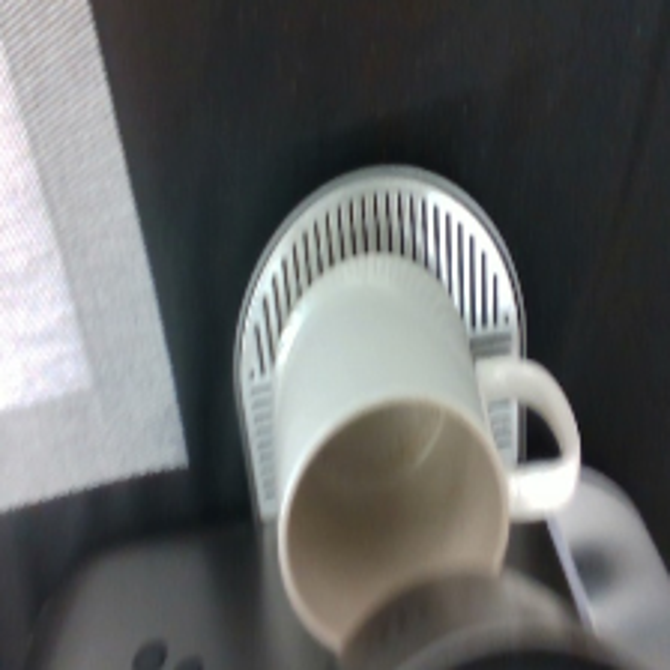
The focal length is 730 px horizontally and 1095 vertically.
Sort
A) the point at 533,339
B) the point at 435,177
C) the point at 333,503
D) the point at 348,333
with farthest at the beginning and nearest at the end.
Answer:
1. the point at 533,339
2. the point at 333,503
3. the point at 435,177
4. the point at 348,333

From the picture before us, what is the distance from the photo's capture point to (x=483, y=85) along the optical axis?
14.00 inches

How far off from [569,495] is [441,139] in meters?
0.13

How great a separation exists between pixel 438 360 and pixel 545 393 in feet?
0.23

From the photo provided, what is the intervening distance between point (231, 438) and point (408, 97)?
0.16 m

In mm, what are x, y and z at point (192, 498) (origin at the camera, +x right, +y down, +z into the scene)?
(-86, 61, 416)

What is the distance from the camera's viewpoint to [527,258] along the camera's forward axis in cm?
38.6

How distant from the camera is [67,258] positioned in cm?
36.8

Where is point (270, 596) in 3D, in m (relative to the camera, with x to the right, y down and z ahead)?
(-0.037, 0.087, 0.367)

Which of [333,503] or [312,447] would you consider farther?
[333,503]

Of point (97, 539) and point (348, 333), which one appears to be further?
point (97, 539)

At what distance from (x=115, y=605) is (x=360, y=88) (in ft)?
0.70

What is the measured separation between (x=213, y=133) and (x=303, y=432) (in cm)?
11.8

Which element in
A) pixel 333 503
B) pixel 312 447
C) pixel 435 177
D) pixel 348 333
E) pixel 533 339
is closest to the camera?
pixel 312 447

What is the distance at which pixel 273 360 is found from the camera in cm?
36.7

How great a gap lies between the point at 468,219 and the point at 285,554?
0.14 metres

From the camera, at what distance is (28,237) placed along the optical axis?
1.192ft

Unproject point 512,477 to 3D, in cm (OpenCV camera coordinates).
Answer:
(6.9, 3.9, 30.5)

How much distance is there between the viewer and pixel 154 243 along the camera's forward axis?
1.208 feet

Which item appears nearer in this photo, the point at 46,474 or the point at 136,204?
the point at 136,204

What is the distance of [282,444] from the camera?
1.030 ft

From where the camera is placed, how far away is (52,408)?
39.5cm

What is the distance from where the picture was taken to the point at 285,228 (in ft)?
1.14
